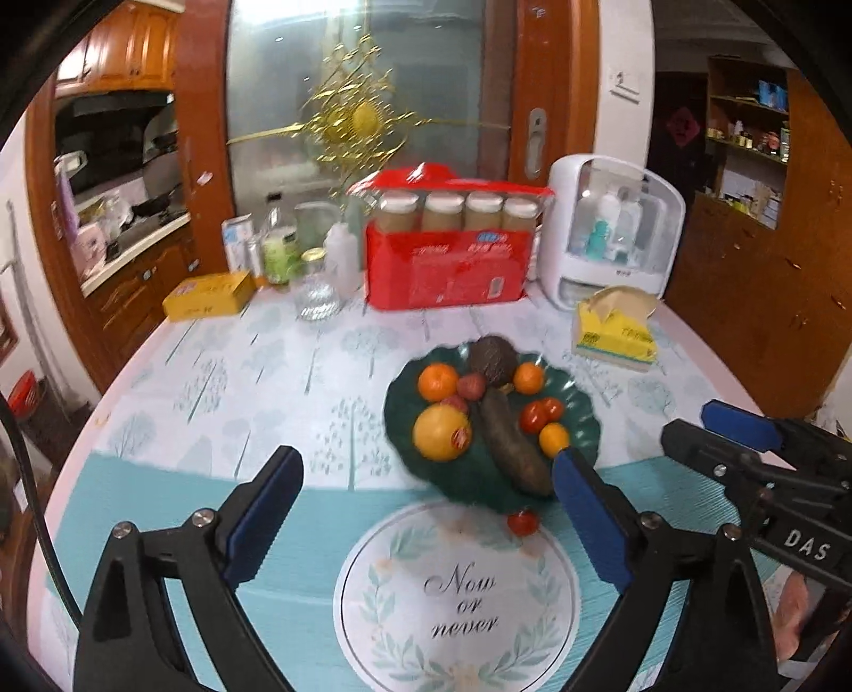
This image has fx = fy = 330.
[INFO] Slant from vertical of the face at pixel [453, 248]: 6 degrees
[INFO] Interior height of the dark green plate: 19 mm
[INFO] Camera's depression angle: 36 degrees
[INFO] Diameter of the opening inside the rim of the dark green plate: 225 mm
